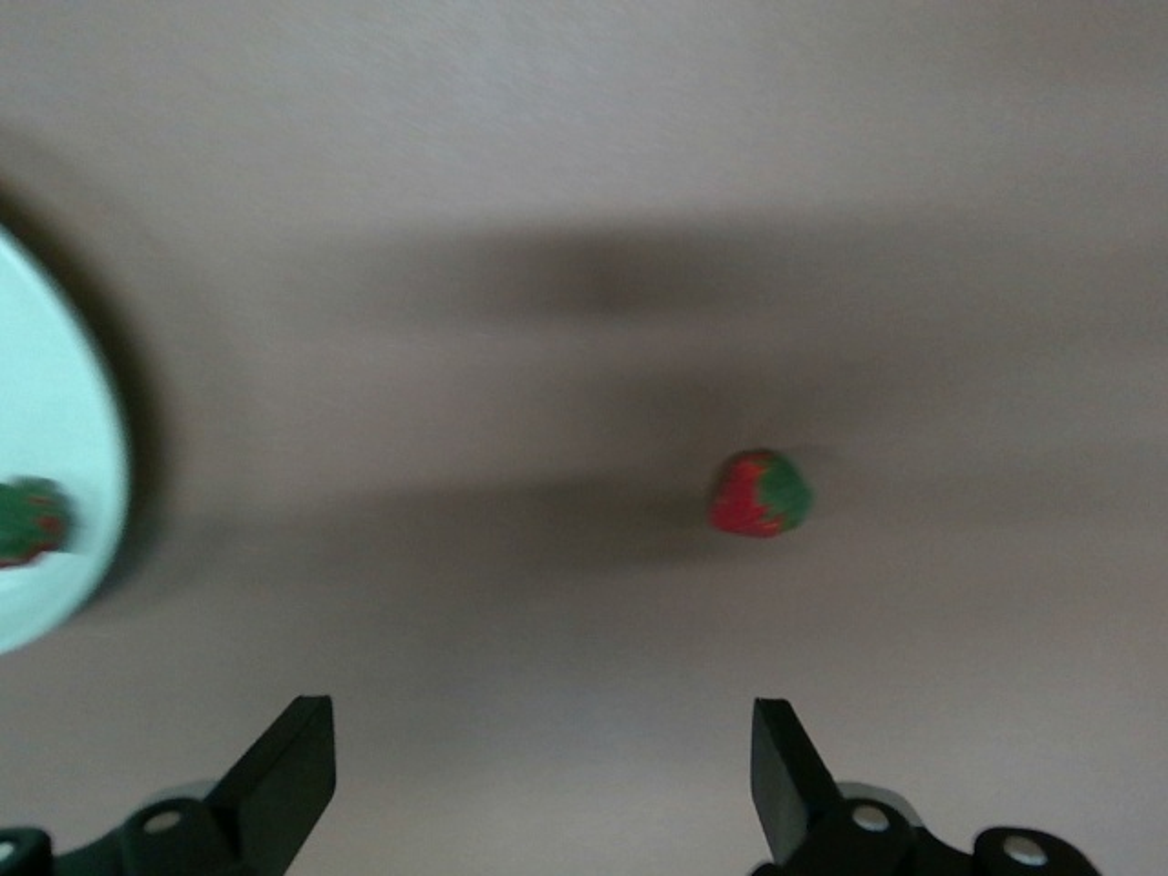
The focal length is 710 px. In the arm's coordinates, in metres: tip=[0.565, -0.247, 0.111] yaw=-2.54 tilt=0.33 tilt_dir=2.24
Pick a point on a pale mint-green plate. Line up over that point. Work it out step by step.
Pale mint-green plate: pixel (62, 429)
Spot straight below the gripper: (554, 484)
Offset right in the picture ~ -0.173 m
Offset up in the picture ~ 0.032 m
Picture right, in the arm's axes = (cos(yaw), sin(yaw)) = (cos(-2.54), sin(-2.54)) = (-0.824, -0.566)
Picture up, in the arm's axes = (-sin(yaw), cos(yaw)) = (0.566, -0.824)
Move = offset right * picture right + offset up * picture up = -0.173 * (-0.824, -0.566) + 0.032 * (0.566, -0.824) = (0.161, 0.072) m
New position = tip + move = (0.565, -0.247) + (0.161, 0.072) = (0.726, -0.175) m
Distance to move = sqrt(0.161**2 + 0.072**2) = 0.176 m
Lined up already (within 0.02 m)? 0.176 >= 0.02, so no
